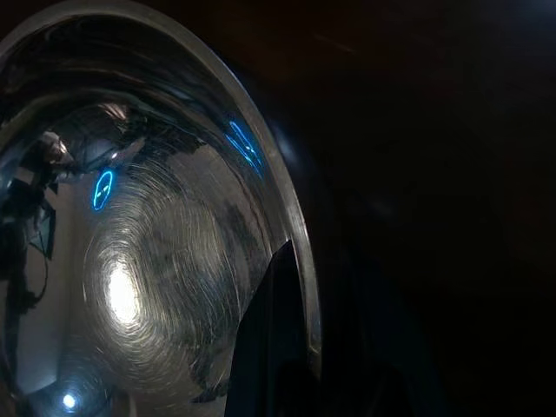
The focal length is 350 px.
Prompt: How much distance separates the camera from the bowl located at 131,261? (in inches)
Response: 5.4 inches

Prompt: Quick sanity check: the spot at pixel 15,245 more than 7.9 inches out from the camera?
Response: No

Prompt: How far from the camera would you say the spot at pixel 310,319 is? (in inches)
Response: 2.7 inches

